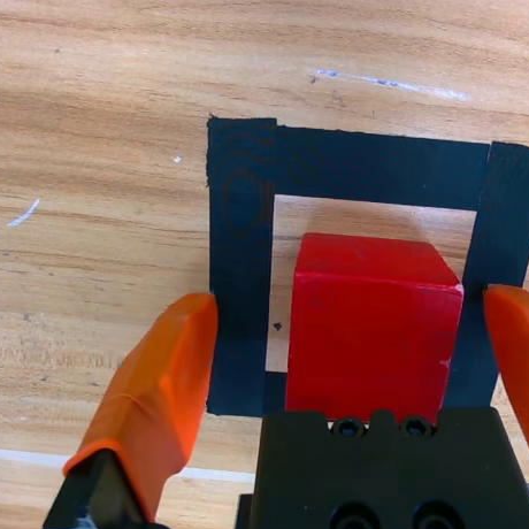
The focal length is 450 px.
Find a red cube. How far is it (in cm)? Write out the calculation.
Position in the image: (376, 305)
Opposite edges: (291, 323), (454, 335)
Size in pixels = √((454 − 291)² + (335 − 323)²) = 163 px
True size ≈ 3.9 cm
Depth = focal length × true size ÷ size in pixels = 450 × 3.9 ÷ 163 = 10.8 cm
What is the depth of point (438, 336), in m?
0.107
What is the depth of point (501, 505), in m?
0.063
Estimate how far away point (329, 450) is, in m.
0.073
